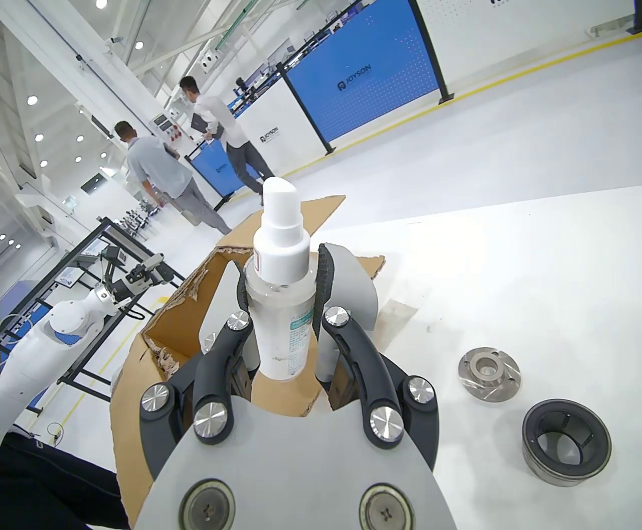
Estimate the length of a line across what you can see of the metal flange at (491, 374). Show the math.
Actual span ≈ 5.9 cm
Opposite edges: (458, 374), (520, 374)
Apparent span = 520 − 458 = 62 px
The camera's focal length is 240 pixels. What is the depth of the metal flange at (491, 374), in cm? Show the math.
Distance = focal length × actual span / apparent span = 240 × 5.9 / 62 = 22.8 cm
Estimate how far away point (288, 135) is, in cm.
340.5
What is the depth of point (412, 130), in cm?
222.2
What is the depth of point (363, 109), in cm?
268.3
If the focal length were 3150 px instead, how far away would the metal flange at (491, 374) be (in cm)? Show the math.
Distance = focal length × actual span / apparent span = 3150 × 5.9 / 62 = 299.8 cm
